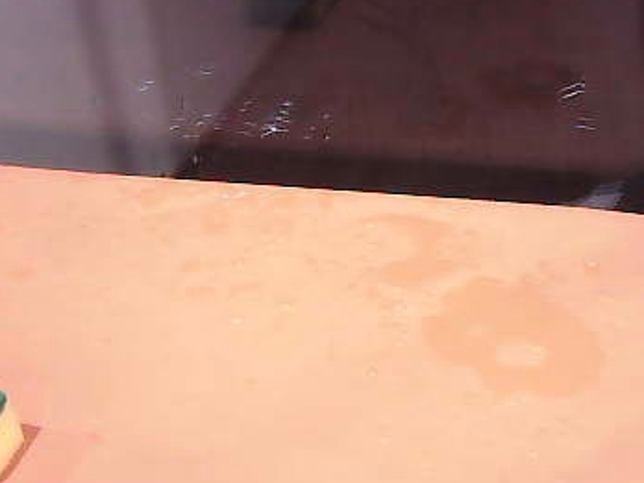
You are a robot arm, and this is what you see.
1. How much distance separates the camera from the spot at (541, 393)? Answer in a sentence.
Looking through the camera, the spot at (541, 393) is about 35.7 centimeters away.
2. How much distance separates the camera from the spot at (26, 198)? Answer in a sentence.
Looking through the camera, the spot at (26, 198) is about 51.7 centimeters away.
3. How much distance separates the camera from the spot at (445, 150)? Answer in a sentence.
Looking through the camera, the spot at (445, 150) is about 54.9 centimeters away.
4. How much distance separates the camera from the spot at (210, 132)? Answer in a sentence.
Looking through the camera, the spot at (210, 132) is about 59.1 centimeters away.
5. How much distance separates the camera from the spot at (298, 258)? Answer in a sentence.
Looking through the camera, the spot at (298, 258) is about 45.1 centimeters away.
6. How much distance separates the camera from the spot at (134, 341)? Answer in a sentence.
Looking through the camera, the spot at (134, 341) is about 40.1 centimeters away.
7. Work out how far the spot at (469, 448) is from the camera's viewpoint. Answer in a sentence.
The distance between the lens and the spot at (469, 448) is 33.4 centimeters.
